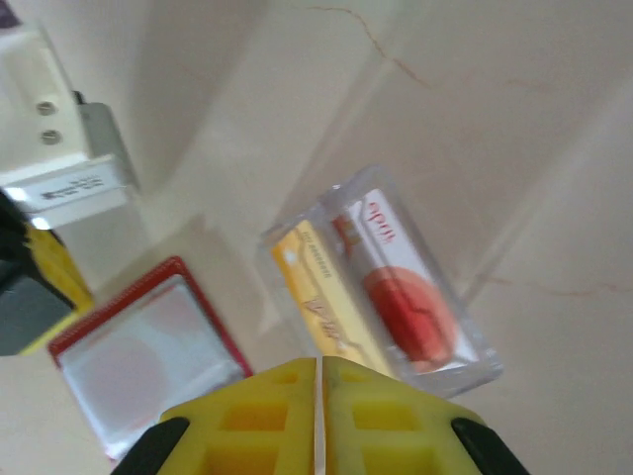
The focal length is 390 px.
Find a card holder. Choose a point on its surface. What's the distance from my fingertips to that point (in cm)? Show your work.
Where the fingertips would meet: at (320, 376), depth ≈ 9.4 cm
Card holder: at (149, 357), depth ≈ 22.7 cm
Forward = object depth − fingertip depth = 22.7 − 9.4 = 13.3 cm
Right of the fingertips ≈ -9.8 cm
Down from the fingertips ≈ 3.7 cm
Total distance = √(forward² + right² + down²) = √(13.3² + (-9.8)² + 3.7²) = 16.9 cm
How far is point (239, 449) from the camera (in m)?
0.058
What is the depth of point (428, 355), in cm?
17.1
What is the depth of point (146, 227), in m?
0.244
